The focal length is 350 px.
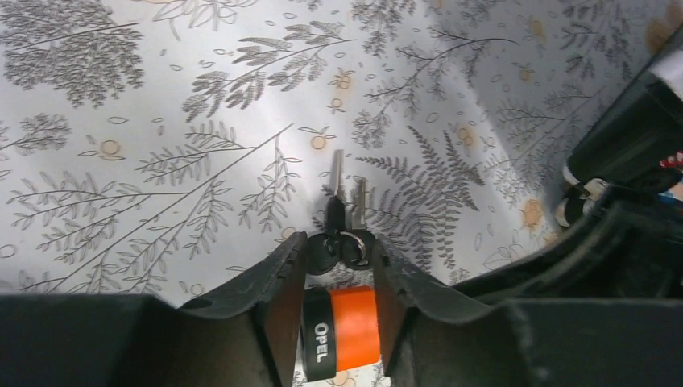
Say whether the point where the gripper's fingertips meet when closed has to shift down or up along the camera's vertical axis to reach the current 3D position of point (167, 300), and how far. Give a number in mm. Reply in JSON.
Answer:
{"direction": "down", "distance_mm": 34}

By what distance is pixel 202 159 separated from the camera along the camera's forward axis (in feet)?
0.605

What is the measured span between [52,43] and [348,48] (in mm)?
153

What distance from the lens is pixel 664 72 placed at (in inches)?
5.95

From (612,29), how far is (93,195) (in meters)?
0.414

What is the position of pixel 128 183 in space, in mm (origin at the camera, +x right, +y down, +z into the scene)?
(-107, -7, 172)

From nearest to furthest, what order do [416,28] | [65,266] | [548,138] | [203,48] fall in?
[65,266] → [203,48] → [416,28] → [548,138]

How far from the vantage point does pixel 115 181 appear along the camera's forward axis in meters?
0.170

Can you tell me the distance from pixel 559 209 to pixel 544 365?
0.896ft

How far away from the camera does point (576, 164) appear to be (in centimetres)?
21.5

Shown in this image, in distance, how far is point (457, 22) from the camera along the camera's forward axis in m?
0.247

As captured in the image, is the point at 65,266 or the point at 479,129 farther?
the point at 479,129

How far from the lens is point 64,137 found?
0.163 m

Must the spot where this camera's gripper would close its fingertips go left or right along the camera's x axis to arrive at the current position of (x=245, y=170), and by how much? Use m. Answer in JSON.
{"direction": "left", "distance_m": 0.052}

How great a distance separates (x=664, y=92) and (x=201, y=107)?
0.735ft

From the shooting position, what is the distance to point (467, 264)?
0.784 ft

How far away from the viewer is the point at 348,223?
0.204 meters

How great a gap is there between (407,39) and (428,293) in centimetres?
19.7

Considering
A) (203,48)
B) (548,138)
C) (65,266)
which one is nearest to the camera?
(65,266)

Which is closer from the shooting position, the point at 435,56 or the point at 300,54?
the point at 300,54

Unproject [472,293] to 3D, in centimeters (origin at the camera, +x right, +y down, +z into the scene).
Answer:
(6.7, 5.0, 18.0)

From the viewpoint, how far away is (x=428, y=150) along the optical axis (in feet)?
0.763

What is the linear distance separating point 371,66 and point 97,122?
15.6 centimetres

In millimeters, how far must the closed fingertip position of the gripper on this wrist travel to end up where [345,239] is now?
49

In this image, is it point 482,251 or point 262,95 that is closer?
point 262,95

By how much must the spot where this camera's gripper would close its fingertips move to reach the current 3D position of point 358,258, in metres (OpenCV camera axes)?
(0.011, 0.017, 0.052)

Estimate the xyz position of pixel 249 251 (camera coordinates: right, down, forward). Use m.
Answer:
(-0.052, 0.030, 0.190)
